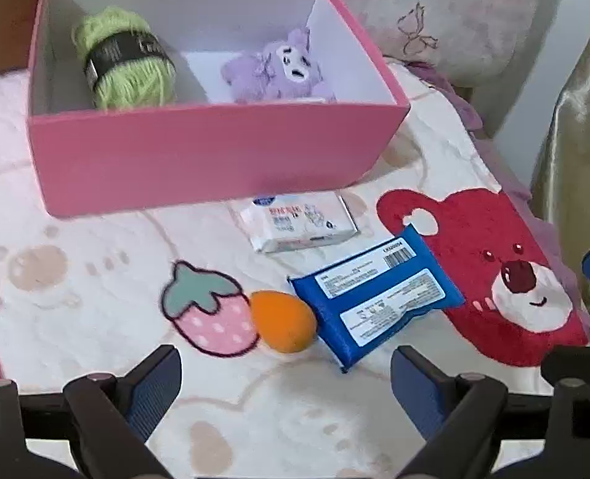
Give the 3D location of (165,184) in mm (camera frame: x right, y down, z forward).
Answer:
(-98, -42, 339)

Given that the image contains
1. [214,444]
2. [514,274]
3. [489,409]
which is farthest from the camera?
[514,274]

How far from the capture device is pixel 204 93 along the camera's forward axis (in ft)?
1.457

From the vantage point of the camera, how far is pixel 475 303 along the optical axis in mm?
397

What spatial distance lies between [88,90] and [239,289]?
25.1 cm

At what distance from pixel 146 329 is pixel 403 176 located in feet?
0.961

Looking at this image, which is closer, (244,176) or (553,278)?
(244,176)

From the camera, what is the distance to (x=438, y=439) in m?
0.073

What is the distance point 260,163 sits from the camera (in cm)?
35.5

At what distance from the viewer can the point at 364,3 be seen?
484mm

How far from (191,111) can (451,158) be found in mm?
318

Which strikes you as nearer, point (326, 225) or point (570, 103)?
point (326, 225)

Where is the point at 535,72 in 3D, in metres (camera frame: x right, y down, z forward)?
(0.531, -0.369, 0.865)

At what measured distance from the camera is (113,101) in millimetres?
348

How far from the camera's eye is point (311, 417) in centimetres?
30.5

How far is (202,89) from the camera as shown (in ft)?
1.467

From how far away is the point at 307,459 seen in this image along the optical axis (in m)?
0.287

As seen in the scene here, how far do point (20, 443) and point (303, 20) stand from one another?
505 mm

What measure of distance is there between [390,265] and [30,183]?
30.9 centimetres

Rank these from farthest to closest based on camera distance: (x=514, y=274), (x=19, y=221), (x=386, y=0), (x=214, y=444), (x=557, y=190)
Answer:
(x=557, y=190) > (x=386, y=0) > (x=514, y=274) > (x=19, y=221) > (x=214, y=444)

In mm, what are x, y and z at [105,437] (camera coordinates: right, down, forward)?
(-32, 34, 69)

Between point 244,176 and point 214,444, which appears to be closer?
point 214,444

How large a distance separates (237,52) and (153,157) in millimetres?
243
